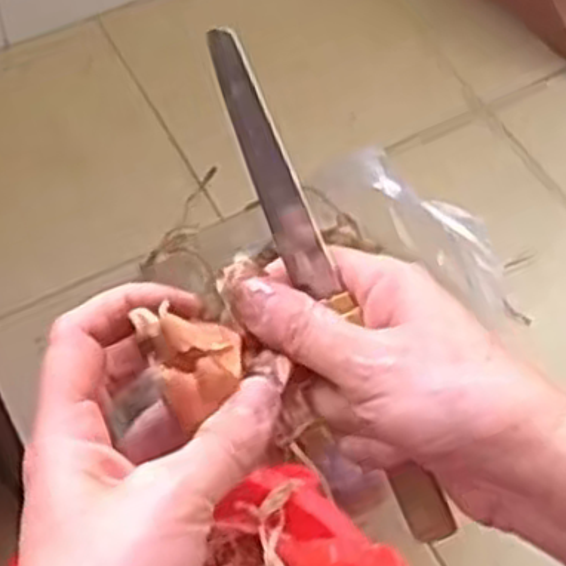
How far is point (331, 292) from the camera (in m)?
0.354
